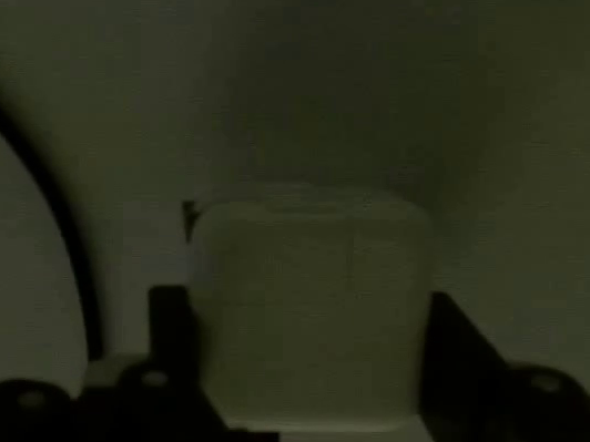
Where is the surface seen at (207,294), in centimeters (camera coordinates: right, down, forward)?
(-1.6, 1.3, 14.6)

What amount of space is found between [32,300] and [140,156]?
4.3 cm

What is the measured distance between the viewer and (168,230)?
183 mm

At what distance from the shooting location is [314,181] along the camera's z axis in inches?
7.27

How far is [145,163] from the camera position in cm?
17.8

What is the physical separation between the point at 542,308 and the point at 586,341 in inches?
0.55

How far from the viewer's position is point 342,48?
17.7 cm

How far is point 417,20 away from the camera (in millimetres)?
177

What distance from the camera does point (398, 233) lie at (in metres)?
0.149

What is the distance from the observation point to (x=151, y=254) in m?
0.184

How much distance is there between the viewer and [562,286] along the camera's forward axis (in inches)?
7.85

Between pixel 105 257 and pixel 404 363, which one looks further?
pixel 105 257

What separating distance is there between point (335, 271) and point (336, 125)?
4.5cm

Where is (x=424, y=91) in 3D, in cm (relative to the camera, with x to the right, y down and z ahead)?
(2.7, -2.8, 18.2)

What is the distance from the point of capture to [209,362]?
148 millimetres

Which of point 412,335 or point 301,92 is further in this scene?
point 301,92

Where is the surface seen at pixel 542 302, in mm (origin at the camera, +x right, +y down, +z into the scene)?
(56, 19, 200)

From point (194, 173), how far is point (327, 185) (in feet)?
0.098

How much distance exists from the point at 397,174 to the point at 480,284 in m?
0.033

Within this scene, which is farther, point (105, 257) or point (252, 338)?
point (105, 257)

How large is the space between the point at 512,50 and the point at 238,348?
3.44 inches
